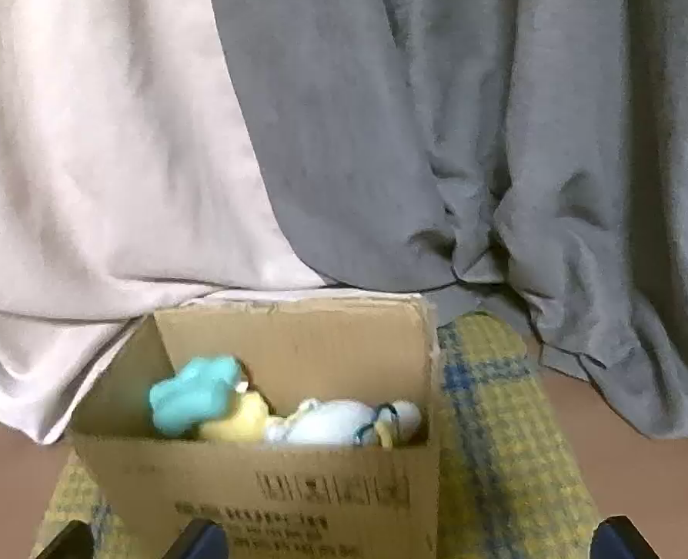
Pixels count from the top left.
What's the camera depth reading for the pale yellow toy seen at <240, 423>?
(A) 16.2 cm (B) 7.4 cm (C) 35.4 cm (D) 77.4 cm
(C) 35.4 cm
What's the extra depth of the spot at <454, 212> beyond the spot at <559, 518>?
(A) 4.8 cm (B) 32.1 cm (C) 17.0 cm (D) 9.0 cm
(C) 17.0 cm
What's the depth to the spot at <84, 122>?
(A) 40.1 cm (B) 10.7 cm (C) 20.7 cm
(A) 40.1 cm
